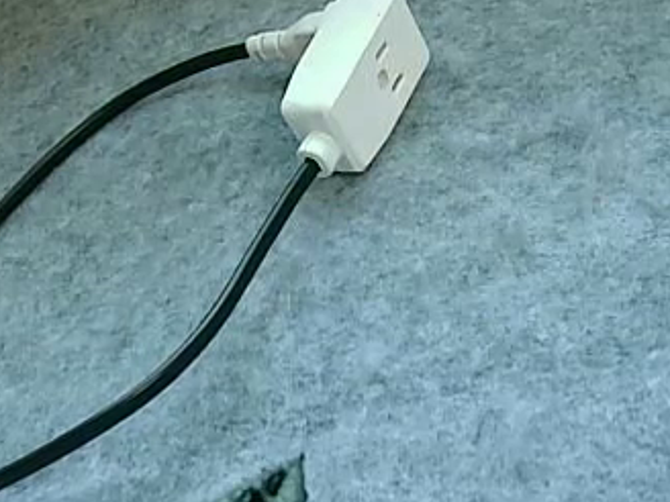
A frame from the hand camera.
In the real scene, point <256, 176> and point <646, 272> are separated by six inches, point to point.
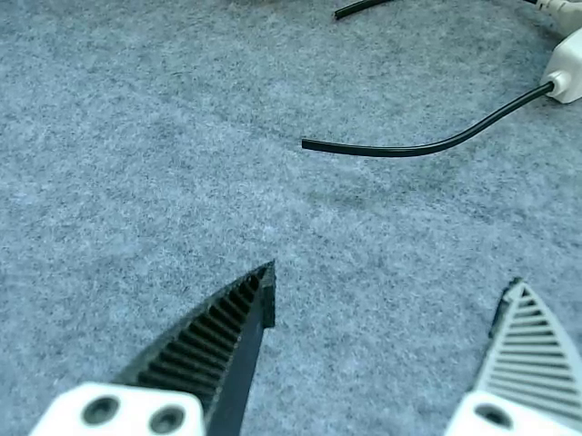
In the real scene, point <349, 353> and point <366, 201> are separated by three inches, point to point.
